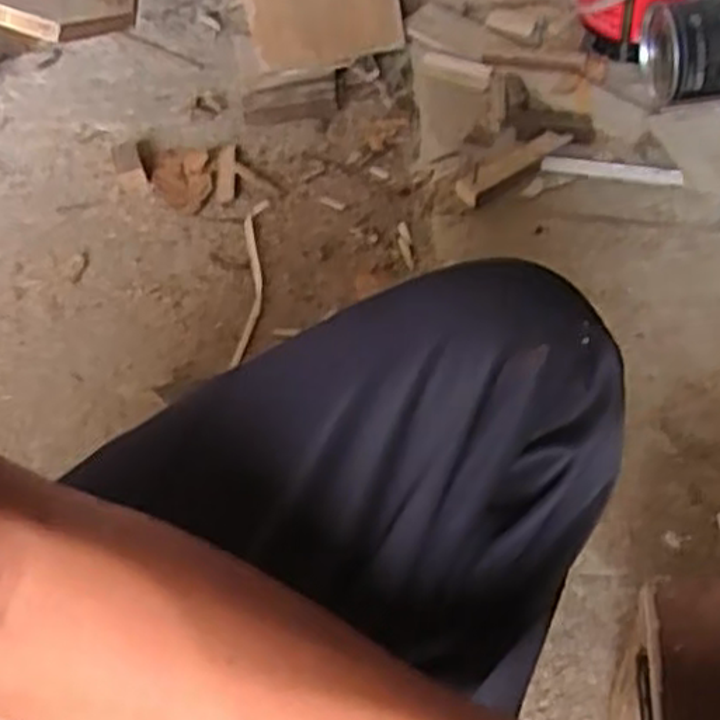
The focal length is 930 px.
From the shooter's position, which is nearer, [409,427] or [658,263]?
[409,427]

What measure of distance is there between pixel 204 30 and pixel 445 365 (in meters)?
1.019

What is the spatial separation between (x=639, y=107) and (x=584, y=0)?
0.482 ft

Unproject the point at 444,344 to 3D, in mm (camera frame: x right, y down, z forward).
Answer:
(34, -6, 370)

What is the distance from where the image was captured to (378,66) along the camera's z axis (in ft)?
3.830

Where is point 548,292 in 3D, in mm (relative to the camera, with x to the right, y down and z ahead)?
(80, -29, 389)

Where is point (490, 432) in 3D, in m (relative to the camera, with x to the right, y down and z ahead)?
(0.053, 0.029, 0.370)

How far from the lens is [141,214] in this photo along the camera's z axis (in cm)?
106.6

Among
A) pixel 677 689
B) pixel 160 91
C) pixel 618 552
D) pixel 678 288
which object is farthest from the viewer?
pixel 160 91

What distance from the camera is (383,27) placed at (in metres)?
1.133

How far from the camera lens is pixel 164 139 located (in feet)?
3.769

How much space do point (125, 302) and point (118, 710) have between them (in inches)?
28.62

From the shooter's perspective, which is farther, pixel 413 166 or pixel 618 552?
pixel 413 166

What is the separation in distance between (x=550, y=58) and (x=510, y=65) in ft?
0.157

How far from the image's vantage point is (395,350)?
0.376 meters

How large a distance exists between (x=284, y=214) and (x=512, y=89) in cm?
29.4

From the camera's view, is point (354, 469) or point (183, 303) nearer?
point (354, 469)

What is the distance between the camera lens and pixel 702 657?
1.434 ft

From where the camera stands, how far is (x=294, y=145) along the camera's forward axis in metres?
1.103

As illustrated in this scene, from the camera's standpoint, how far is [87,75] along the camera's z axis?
125.2 centimetres

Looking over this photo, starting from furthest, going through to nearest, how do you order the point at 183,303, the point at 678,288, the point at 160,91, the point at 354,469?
the point at 160,91 > the point at 183,303 > the point at 678,288 > the point at 354,469

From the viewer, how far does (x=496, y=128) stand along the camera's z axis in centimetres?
101.2

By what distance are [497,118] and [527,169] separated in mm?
91
